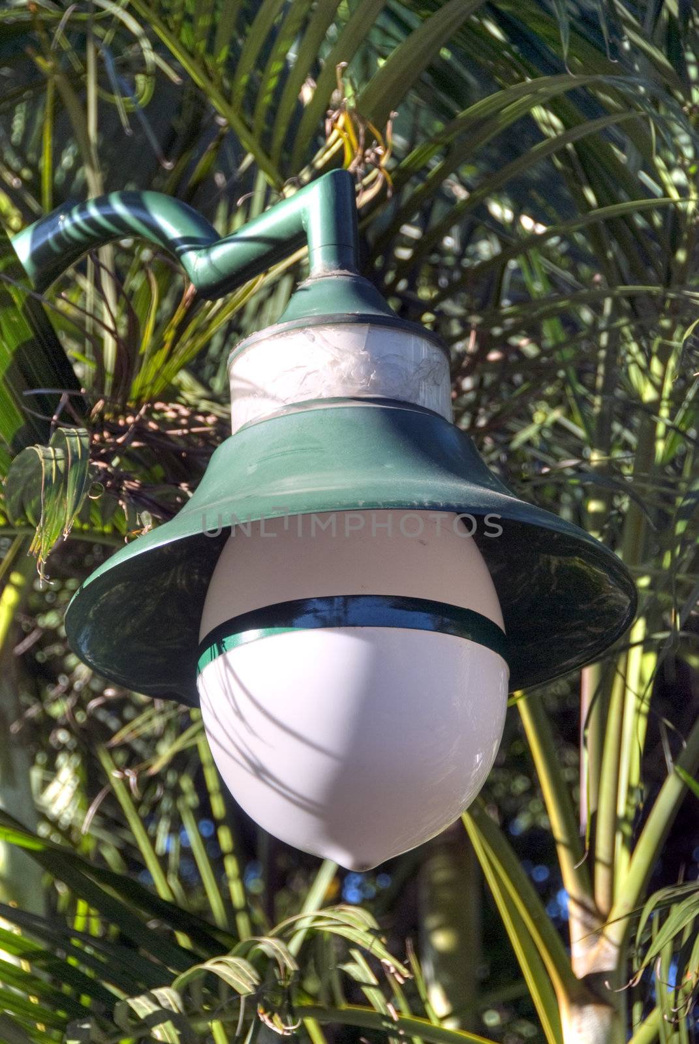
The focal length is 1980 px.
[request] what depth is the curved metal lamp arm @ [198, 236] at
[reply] ~159.6 centimetres
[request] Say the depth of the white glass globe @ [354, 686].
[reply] ~135.0 centimetres
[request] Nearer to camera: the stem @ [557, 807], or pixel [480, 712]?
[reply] pixel [480, 712]
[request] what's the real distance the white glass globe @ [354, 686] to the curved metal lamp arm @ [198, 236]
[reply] ~44.1 centimetres
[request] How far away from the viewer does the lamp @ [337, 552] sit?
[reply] ~139.0 centimetres
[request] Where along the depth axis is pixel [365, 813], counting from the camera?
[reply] ~136.5 centimetres
